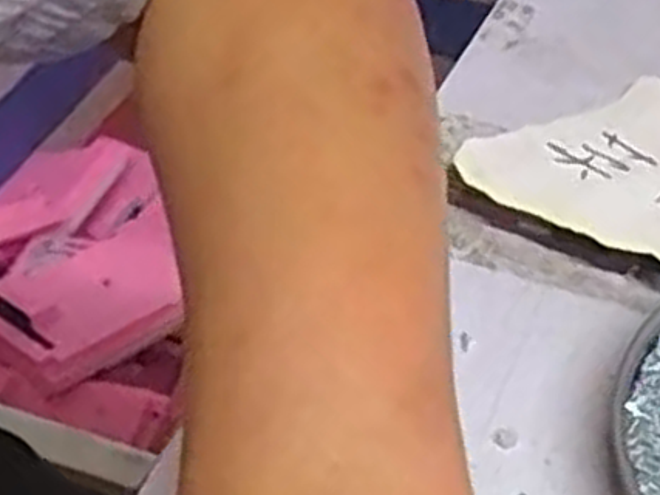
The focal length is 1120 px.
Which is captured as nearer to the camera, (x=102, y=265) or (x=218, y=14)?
(x=218, y=14)

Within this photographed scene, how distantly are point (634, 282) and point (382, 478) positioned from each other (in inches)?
7.86

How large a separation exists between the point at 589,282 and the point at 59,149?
3.265 feet

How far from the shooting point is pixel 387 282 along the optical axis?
238mm

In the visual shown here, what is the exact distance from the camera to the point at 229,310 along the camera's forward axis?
23.4 cm

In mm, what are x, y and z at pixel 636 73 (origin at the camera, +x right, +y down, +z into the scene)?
(121, -70, 435)

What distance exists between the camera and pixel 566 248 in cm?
39.5

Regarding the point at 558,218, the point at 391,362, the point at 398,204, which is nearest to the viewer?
the point at 391,362

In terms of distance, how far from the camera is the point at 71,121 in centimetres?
133.0

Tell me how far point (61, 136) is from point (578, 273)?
1019 mm

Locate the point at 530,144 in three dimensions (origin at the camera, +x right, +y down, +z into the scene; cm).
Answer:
(7.4, -3.8, 40.9)

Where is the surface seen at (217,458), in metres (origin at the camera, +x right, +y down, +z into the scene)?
(-0.021, 0.040, 0.219)

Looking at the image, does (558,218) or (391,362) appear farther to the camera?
(558,218)

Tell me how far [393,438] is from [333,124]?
8.1 centimetres

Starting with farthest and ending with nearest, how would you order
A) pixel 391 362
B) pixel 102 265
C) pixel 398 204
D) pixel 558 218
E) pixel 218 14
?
pixel 102 265 > pixel 558 218 > pixel 218 14 > pixel 398 204 > pixel 391 362

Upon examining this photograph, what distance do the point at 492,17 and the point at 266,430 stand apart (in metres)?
0.293

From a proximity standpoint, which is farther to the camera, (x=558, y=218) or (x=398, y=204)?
(x=558, y=218)

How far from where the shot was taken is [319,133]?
0.260 m

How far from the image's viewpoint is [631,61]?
0.441 metres

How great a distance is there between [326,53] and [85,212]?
38.98 inches

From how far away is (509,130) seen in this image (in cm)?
41.6

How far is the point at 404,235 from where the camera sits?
0.251 meters

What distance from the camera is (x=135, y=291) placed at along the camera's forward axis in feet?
3.111
